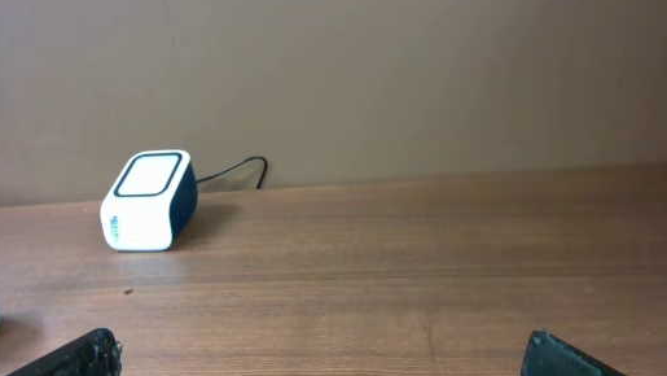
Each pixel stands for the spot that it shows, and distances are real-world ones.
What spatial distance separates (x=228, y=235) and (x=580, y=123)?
51.0cm

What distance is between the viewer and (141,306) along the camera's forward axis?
0.406 metres

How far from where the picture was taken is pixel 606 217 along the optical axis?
500 mm

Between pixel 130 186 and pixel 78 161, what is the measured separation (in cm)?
20.3

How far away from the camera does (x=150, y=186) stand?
50.6 cm

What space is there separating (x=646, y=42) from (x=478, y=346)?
19.03 inches

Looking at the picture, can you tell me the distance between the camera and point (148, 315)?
15.48 inches

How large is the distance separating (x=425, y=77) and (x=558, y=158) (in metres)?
0.237

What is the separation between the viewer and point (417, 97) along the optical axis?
1.940ft

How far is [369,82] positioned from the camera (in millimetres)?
584

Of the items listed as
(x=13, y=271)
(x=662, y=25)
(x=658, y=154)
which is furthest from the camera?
(x=658, y=154)

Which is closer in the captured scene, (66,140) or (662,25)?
(662,25)

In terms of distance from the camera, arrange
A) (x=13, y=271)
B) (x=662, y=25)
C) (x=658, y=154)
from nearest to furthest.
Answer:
(x=13, y=271), (x=662, y=25), (x=658, y=154)

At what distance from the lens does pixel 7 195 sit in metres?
0.669

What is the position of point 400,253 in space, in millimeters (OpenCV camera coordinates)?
(73, 72, 461)

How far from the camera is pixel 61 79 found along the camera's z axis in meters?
0.589

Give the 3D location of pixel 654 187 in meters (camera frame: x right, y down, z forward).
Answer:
(0.421, -0.001, 0.559)

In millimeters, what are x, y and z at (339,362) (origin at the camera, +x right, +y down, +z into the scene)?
(5, 137, 329)

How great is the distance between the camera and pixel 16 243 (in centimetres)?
54.6

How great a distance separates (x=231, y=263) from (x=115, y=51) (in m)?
0.348

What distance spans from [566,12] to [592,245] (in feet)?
0.984

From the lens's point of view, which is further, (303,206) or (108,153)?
(108,153)

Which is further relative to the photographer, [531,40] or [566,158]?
[566,158]
